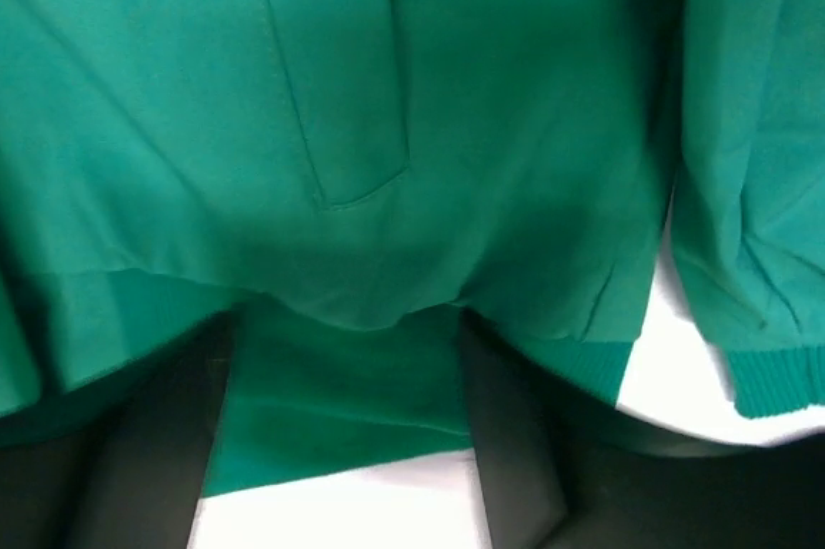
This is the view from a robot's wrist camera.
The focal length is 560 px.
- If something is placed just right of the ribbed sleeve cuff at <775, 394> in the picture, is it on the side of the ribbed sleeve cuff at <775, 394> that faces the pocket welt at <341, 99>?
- no
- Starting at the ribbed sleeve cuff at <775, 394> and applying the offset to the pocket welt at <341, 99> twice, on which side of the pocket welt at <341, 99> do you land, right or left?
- left
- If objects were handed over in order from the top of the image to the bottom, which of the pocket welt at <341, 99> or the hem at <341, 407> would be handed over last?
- the hem
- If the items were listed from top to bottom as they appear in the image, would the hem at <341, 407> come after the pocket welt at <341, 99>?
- yes
